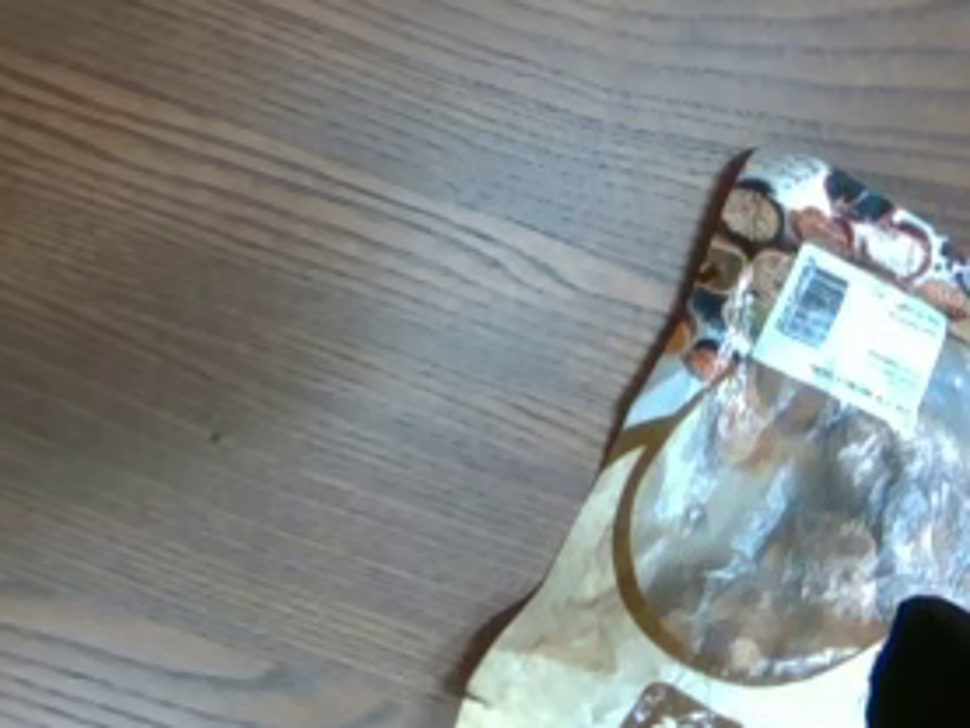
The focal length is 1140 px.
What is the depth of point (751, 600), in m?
0.34
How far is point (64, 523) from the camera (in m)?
0.37
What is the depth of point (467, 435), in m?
0.37
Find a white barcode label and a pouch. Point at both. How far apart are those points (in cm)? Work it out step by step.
White barcode label: at (845, 316), depth: about 34.7 cm
Pouch: at (845, 491), depth: about 34.4 cm
Offset in the image plane: about 5.3 cm
Depth offset = 34.7 - 34.4 = 0.3 cm
Total distance = sqrt(offset in the image plane^2 + depth offset^2) = sqrt(5.3^2 + 0.3^2) = 5.3 cm
